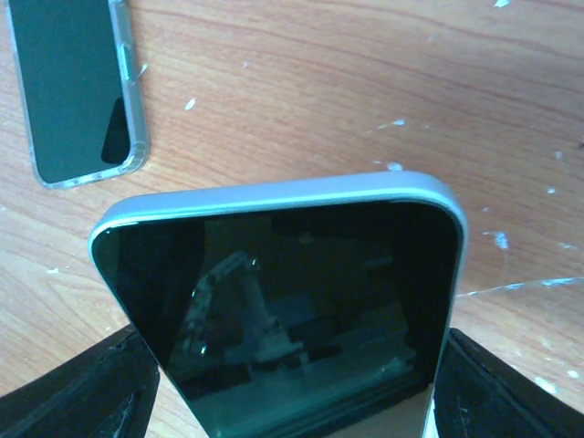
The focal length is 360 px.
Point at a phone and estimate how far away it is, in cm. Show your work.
Position in the image: (282, 301)
Opposite edges: (120, 304), (452, 304)
Apparent size = 452 - 120 = 332 px
Real size ~ 7.2 cm
Distance from the camera = focal length * real size / apparent size = 360 * 7.2 / 332 = 7.8 cm
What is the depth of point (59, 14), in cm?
18.7
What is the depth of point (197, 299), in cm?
7.7
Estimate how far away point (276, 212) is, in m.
0.07
